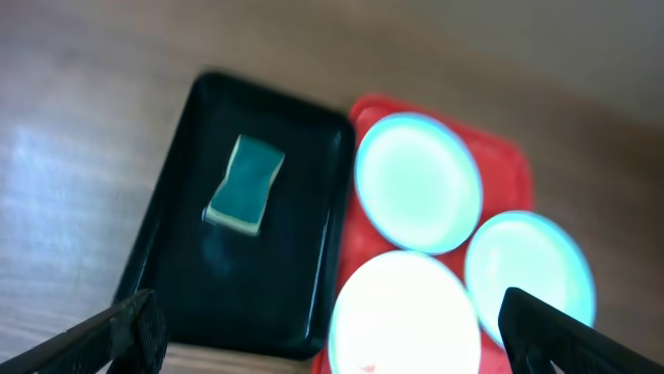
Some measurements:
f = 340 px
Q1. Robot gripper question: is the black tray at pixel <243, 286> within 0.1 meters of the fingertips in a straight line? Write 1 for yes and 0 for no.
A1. 0

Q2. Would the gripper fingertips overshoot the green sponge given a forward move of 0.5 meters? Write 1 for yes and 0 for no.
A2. 1

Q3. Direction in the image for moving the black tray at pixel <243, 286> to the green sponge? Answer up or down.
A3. up

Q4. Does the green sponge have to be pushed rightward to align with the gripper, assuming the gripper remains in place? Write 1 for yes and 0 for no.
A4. 1

